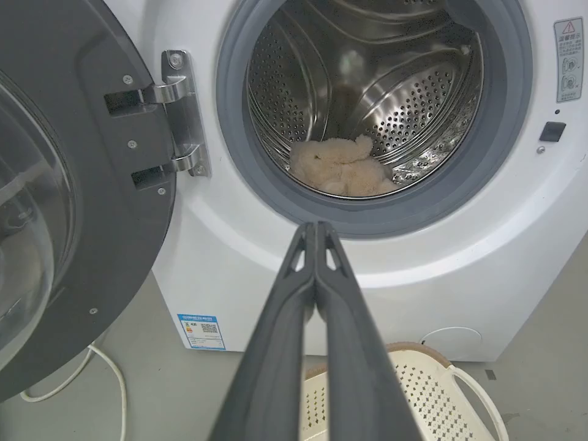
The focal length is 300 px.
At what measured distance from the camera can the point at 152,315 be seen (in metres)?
0.707

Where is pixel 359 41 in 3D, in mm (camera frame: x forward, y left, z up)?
(605, -134, 376)

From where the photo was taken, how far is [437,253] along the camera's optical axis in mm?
416

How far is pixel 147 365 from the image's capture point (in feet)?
2.017

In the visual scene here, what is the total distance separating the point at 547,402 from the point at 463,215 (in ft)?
1.465

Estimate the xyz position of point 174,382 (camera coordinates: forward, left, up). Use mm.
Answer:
(585, 224, -304)

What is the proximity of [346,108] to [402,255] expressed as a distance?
0.410 metres

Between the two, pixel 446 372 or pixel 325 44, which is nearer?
pixel 446 372

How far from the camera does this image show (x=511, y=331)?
48.0 cm

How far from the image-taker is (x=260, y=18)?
10.87 inches

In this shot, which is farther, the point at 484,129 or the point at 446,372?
the point at 446,372

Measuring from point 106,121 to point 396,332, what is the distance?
0.499 metres

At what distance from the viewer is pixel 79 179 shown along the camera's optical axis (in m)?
0.276

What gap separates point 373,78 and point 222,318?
583 mm

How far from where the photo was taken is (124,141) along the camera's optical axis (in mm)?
285

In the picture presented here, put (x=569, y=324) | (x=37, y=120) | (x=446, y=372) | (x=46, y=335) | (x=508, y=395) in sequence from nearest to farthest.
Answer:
(x=37, y=120) < (x=46, y=335) < (x=446, y=372) < (x=508, y=395) < (x=569, y=324)

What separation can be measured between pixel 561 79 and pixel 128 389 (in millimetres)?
801

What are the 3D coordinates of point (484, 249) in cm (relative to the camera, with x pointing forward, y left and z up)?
(38.8, -25.9, -4.1)

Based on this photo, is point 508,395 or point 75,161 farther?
point 508,395

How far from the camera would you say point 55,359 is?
0.345 m

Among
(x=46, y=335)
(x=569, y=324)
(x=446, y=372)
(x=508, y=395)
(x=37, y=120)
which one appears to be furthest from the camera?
(x=569, y=324)

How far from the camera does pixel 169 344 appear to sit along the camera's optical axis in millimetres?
647

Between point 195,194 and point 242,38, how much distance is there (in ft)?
0.649
